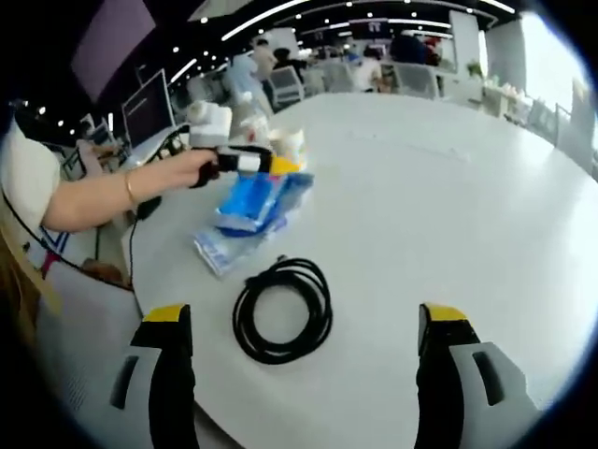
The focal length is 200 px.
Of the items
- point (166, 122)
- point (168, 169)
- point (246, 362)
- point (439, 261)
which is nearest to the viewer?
point (246, 362)

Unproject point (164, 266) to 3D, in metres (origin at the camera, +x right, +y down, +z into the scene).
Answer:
(-0.249, 0.082, 0.288)

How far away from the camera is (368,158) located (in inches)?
14.50

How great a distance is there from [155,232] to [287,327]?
39.0cm

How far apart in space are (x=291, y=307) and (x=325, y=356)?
66 millimetres

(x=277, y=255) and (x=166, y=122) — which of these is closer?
(x=277, y=255)

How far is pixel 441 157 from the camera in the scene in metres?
0.32

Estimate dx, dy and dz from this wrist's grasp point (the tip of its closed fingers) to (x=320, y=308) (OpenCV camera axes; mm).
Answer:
(6, 32, 57)

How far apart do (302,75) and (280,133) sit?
251.3 cm

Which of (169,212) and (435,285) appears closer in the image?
(435,285)

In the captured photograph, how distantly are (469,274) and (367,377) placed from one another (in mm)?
160

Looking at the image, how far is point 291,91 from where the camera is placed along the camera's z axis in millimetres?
2286

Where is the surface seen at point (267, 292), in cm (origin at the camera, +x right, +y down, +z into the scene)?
(-4.1, 8.4, 21.9)

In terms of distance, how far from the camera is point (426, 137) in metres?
0.39

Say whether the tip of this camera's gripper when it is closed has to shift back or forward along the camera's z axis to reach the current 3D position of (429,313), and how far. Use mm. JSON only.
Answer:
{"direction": "back", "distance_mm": 48}

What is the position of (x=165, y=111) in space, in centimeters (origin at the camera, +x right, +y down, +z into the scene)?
(-46.0, -36.6, 47.2)

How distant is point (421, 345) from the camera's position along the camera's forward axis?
70 mm

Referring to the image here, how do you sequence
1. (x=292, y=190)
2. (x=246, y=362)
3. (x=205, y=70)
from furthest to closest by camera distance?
(x=205, y=70) → (x=292, y=190) → (x=246, y=362)

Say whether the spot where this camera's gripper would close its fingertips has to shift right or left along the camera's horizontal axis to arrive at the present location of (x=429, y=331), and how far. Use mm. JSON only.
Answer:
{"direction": "right", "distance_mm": 48}

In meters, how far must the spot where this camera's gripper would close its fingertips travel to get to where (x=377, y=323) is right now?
0.09

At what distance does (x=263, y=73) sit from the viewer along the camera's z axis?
2346 mm

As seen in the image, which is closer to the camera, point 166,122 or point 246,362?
point 246,362

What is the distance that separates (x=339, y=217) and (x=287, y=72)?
2672 millimetres

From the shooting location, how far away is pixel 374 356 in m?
0.14

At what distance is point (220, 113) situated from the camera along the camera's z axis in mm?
246

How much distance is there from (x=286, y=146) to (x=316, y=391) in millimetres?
363

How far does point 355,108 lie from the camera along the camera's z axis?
631 mm
